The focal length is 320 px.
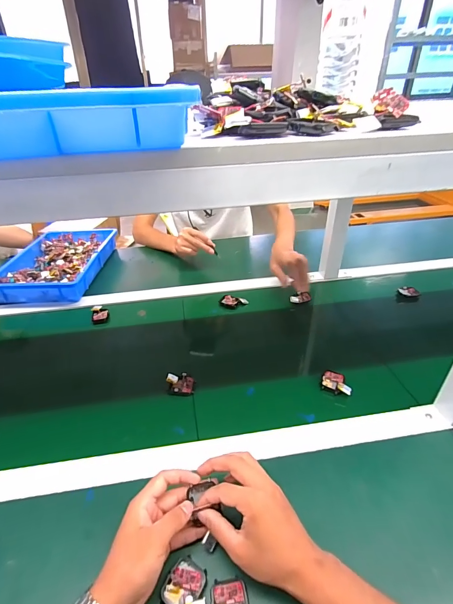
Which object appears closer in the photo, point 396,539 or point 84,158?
point 84,158

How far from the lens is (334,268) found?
32.66 inches

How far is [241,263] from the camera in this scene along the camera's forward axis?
1166 mm

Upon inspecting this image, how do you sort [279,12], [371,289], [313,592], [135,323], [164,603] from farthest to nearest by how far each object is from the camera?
[279,12] > [371,289] > [135,323] > [164,603] > [313,592]

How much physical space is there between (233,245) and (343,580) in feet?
3.252

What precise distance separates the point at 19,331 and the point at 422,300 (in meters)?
0.945

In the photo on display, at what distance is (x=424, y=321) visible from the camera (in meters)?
0.788

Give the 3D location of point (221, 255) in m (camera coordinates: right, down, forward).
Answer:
(-0.023, -0.178, 1.178)

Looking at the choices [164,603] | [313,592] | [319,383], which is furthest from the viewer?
[319,383]

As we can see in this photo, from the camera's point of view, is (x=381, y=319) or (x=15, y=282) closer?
(x=15, y=282)

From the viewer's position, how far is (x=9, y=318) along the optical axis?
718 mm

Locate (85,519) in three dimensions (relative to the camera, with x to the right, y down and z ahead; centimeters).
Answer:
(-18.0, 27.3, 41.6)

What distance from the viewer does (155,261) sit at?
942mm

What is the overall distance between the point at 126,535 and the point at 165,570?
0.077 metres

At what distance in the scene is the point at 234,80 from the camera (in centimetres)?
34.9

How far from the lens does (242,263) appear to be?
1.166 metres

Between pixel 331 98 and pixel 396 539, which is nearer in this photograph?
pixel 331 98

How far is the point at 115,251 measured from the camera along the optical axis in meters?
0.995

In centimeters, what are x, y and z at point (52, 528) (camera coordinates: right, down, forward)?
(-21.7, 27.8, 40.6)

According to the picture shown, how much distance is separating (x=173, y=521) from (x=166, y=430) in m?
0.170

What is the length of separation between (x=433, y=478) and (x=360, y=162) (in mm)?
424

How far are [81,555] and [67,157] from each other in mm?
439

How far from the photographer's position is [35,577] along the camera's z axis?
1.208ft
